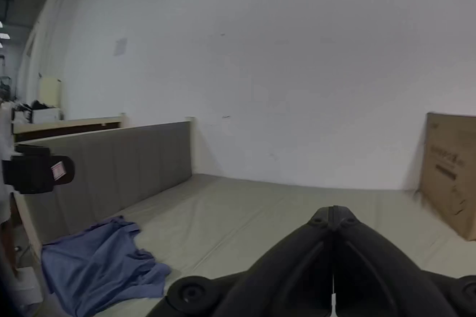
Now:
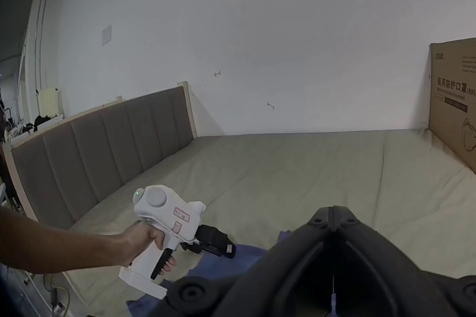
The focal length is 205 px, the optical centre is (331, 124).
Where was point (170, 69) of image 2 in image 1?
[179, 100]
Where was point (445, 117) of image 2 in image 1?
[435, 182]
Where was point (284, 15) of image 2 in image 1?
[297, 73]
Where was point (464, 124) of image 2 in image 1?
[452, 191]
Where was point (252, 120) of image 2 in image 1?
[254, 167]
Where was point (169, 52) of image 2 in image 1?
[180, 84]
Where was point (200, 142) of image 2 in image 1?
[199, 179]
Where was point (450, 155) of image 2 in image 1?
[438, 217]
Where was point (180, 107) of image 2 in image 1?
[184, 141]
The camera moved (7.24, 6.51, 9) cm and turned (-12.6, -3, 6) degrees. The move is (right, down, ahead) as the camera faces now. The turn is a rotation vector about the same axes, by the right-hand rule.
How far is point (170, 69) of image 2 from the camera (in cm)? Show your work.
Match in image 1: (179, 100)
Lens distortion: too large to triangulate
Depth ~ 109.6 cm
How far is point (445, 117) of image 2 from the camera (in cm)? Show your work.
Match in image 1: (435, 182)
Lens distortion: too large to triangulate
Depth ~ 90.9 cm
